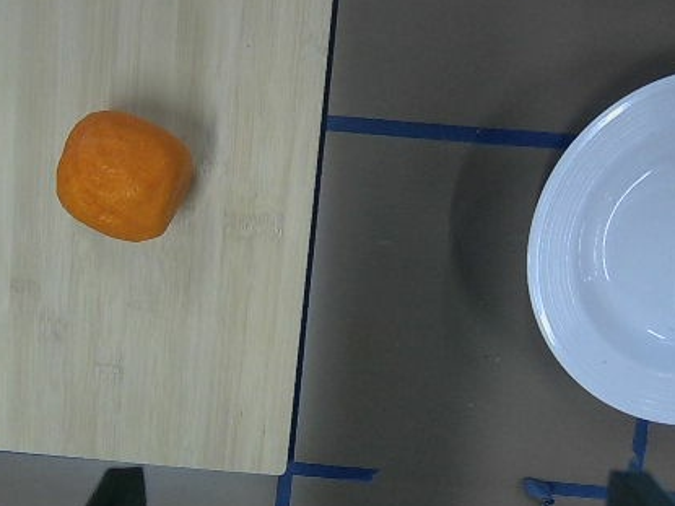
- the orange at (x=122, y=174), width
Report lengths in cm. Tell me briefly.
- The orange at (x=122, y=174) has a width of 7 cm.
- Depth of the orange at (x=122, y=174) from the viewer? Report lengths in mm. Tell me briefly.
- Looking through the camera, the orange at (x=122, y=174) is about 411 mm away.
